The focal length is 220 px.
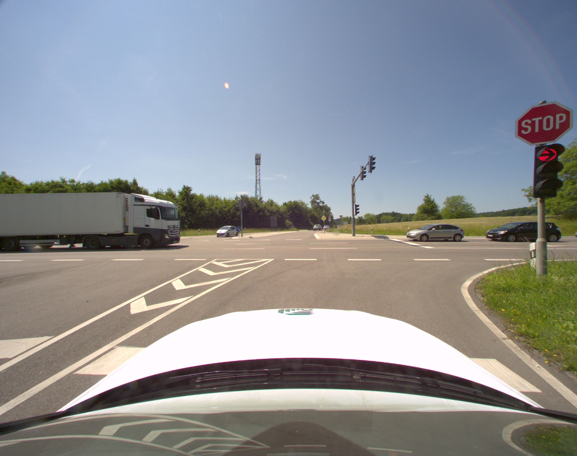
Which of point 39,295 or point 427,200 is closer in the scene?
point 39,295

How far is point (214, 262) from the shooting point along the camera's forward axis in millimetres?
9453

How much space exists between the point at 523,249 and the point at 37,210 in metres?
31.3

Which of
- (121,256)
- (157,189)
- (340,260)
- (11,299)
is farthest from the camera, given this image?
(157,189)

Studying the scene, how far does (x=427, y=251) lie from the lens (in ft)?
40.3

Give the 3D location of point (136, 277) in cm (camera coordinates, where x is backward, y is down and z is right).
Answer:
(-671, 156, -485)

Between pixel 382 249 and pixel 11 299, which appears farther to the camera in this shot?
pixel 382 249

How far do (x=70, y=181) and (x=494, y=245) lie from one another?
227 feet

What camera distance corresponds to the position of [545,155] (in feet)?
15.6

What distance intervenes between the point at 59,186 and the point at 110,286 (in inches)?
2176

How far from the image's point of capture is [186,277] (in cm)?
666

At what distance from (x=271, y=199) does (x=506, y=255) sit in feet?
222

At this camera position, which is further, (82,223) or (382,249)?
(82,223)

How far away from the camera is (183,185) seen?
178 ft

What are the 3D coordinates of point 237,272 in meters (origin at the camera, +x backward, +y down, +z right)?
(-7.27, 1.54, -1.84)

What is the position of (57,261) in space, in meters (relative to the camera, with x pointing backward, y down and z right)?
(-10.22, 1.65, -11.15)

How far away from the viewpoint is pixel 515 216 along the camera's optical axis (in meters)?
41.0

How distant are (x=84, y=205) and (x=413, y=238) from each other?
25.1m

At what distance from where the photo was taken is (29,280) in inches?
257

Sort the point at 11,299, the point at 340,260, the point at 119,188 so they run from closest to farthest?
the point at 11,299
the point at 340,260
the point at 119,188

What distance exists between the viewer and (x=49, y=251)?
15.0 metres

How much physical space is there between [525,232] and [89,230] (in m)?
32.6

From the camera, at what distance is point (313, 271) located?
743 cm
